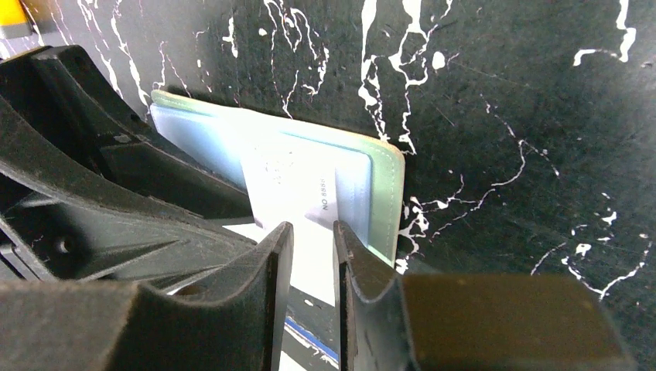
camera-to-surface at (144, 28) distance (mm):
179
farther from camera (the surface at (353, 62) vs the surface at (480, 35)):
surface at (353, 62)
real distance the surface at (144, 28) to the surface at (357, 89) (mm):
134
